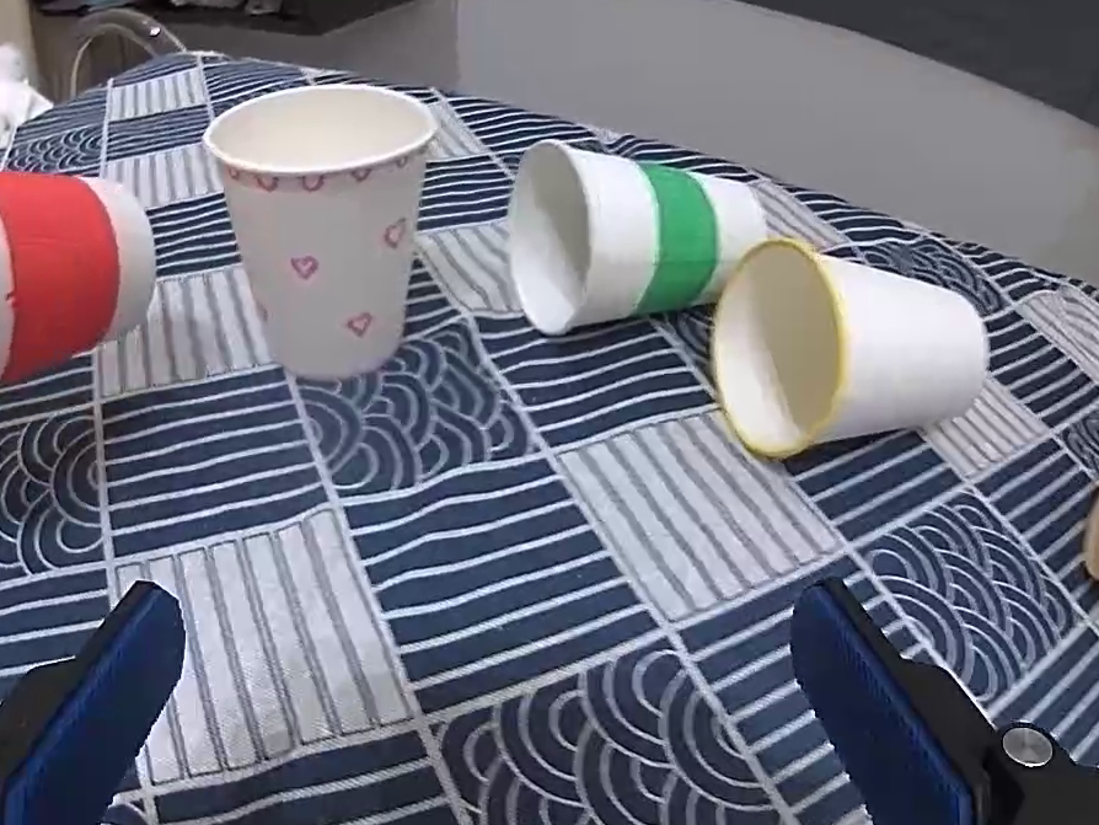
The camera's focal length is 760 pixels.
**Question:** Could a parallel gripper set to 10 centimeters close around the heart-print cup at <327, 229>?
a) No
b) Yes
**Answer:** b

**Question:** Estimate how far from the lens the yellow-rim cup at <837, 346> is.
a) 9.9 centimeters
b) 44.4 centimeters
c) 20.9 centimeters
**Answer:** c

**Question:** How long is the heart-print cup at <327, 229> please?
a) 36.7 centimeters
b) 10.4 centimeters
c) 5.5 centimeters
d) 19.5 centimeters
**Answer:** b

**Question:** I'd like to know the distance between the blue patchwork tablecloth at <481, 542> and the heart-print cup at <327, 229>.
a) 10.4 centimeters
b) 19.7 centimeters
c) 5.5 centimeters
d) 37.2 centimeters
**Answer:** a

**Question:** How far off is the blue patchwork tablecloth at <481, 542> from whoever took this picture?
a) 43.3 centimeters
b) 22.0 centimeters
**Answer:** b

